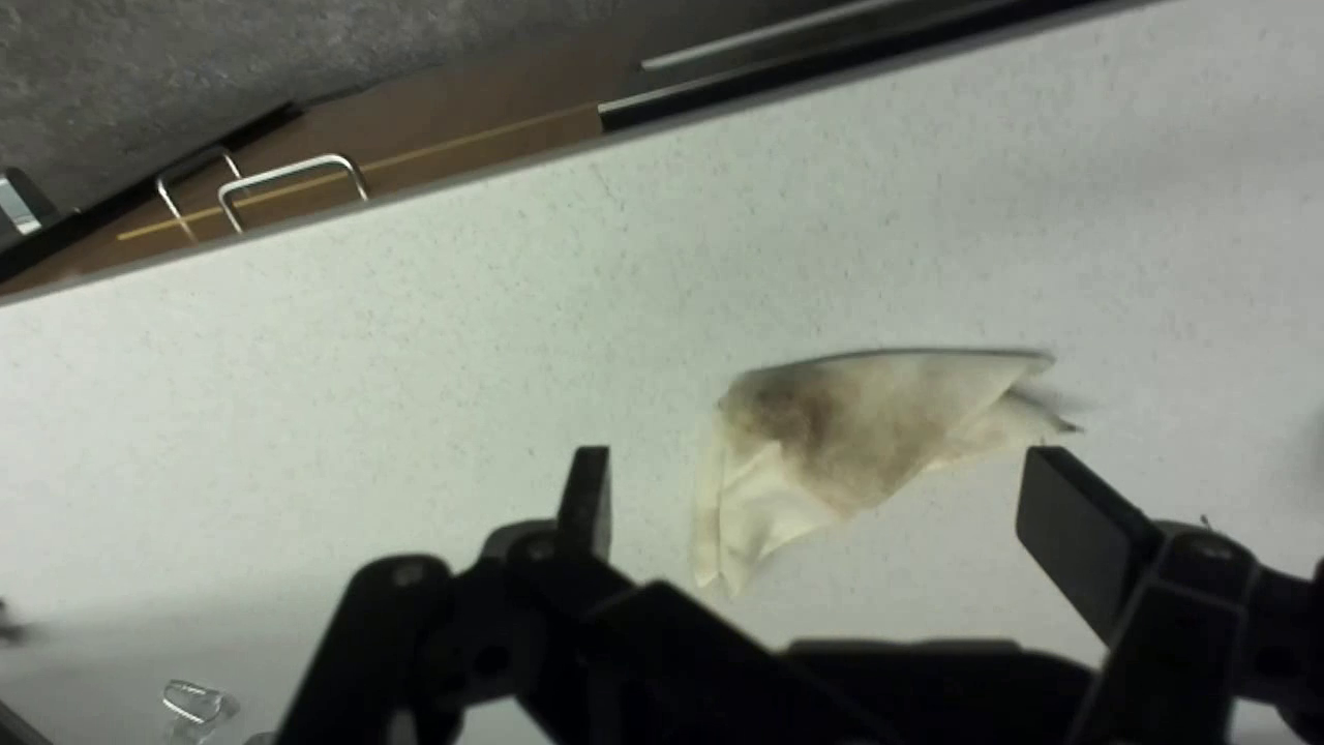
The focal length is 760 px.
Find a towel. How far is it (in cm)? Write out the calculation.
Pixel: (859, 424)
Edges: (694, 504), (1025, 349)
Apparent size = √((1025 - 694)² + (504 - 349)²) = 365 px
Actual size ≈ 22.2 cm
Distance from the camera = focal length · actual size / apparent size = 760 · 22.2 / 365 = 46.2 cm
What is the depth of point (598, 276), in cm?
42.2
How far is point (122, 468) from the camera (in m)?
0.529
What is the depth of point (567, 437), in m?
0.489
